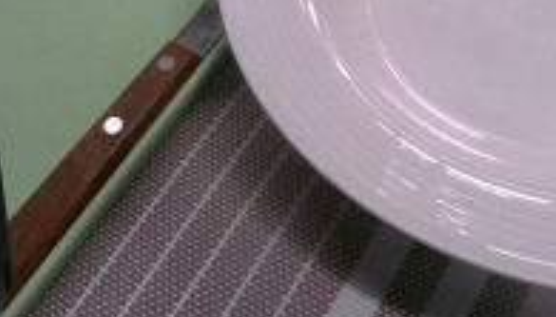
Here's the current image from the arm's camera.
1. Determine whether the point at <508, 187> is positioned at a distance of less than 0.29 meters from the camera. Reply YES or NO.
YES
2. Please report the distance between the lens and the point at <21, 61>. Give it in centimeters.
21.8 centimeters
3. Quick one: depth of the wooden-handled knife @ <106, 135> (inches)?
7.7 inches
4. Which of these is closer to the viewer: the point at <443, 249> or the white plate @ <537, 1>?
The point at <443, 249>
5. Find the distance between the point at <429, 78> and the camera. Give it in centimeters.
20.8 centimeters
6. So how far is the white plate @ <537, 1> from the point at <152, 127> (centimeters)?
14.2 centimeters
